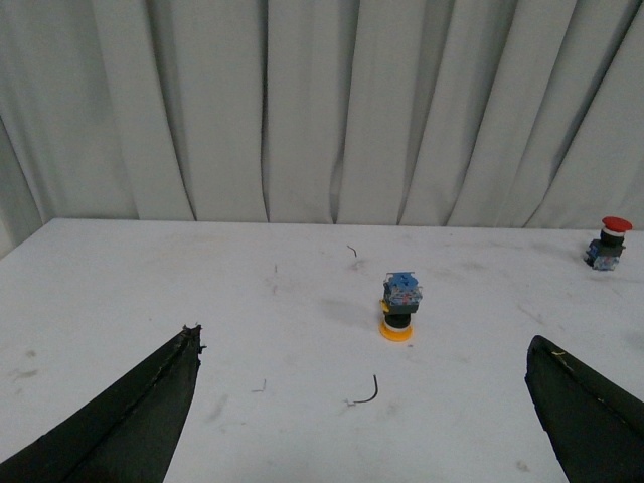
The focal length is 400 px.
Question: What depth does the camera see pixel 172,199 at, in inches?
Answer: It's roughly 25.7 inches from the lens.

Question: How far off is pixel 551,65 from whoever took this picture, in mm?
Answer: Somewhere near 525 millimeters.

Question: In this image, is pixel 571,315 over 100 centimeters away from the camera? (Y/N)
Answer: N

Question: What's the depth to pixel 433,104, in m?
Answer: Maybe 0.561 meters.

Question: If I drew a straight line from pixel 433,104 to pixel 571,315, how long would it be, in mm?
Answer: Estimated: 337 millimeters.

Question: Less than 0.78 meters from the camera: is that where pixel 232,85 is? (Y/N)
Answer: Y

